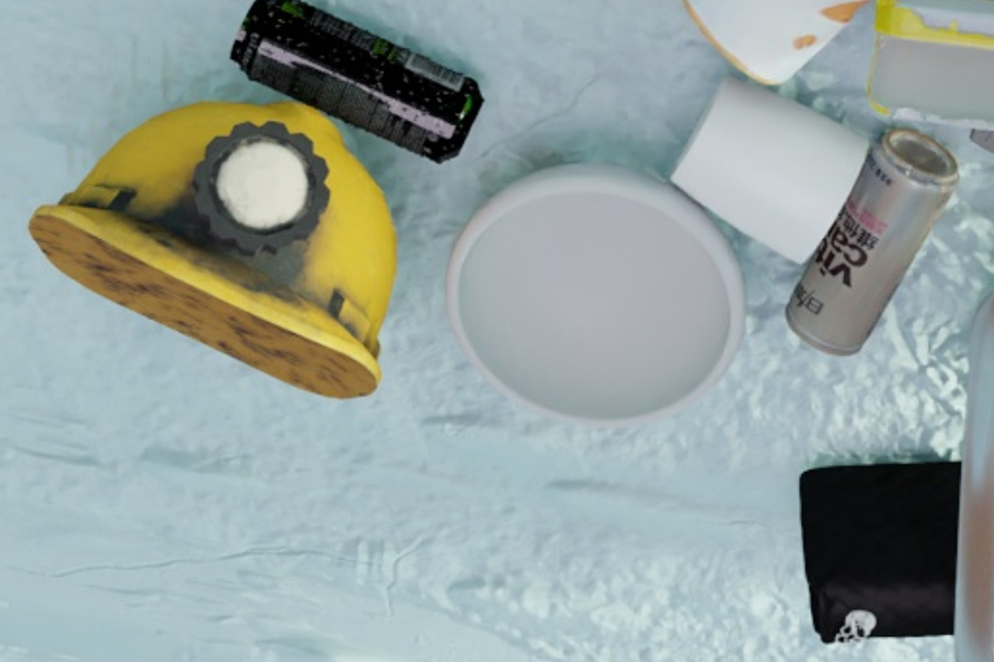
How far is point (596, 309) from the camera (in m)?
1.018
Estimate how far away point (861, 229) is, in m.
1.006
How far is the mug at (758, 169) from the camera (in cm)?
101.2
